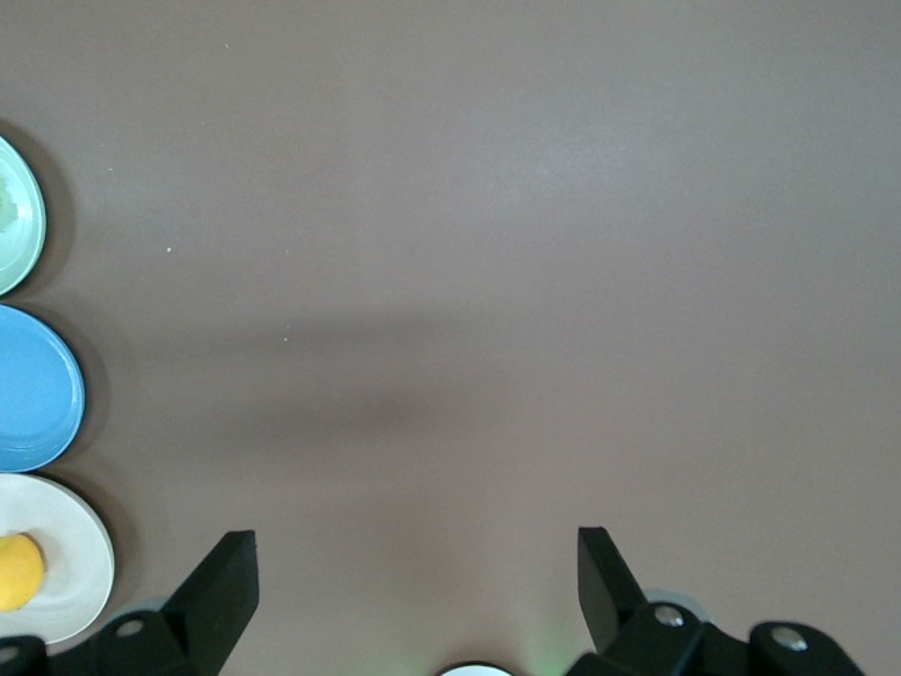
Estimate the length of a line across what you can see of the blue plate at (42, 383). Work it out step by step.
Real span ~ 16.6 cm
Opposite edges: (42, 323), (42, 465)
Span in pixels = 465 - 323 = 142 px
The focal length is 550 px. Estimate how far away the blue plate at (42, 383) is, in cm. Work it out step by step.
Depth = focal length * real span / span in pixels = 550 * 16.6 / 142 = 64.3 cm
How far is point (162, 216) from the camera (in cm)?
58.5
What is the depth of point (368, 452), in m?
0.628
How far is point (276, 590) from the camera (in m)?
0.668
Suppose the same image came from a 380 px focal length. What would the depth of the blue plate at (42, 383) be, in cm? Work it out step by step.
Depth = focal length * real span / span in pixels = 380 * 16.6 / 142 = 44.4 cm
